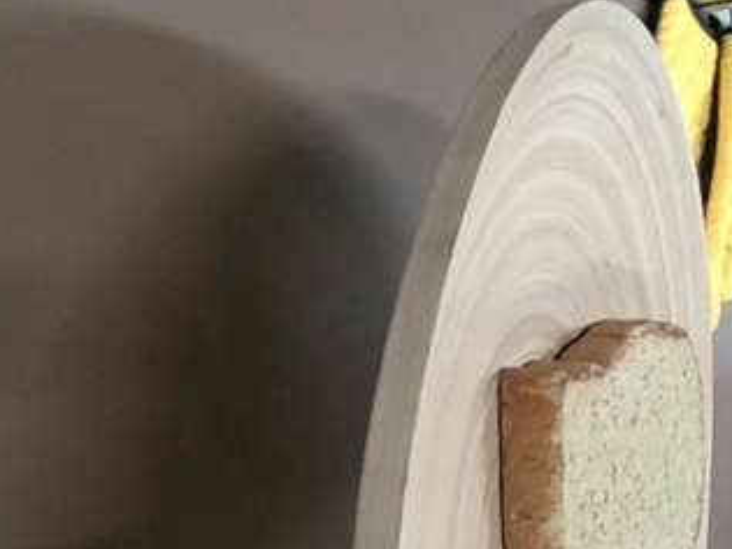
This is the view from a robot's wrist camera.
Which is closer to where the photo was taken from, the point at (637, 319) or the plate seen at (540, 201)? The plate seen at (540, 201).
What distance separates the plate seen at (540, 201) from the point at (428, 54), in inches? 6.1 in.
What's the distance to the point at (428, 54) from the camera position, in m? 0.384 m.
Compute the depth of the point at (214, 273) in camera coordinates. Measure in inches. 11.0 in.
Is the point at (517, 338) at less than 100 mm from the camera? Nope.
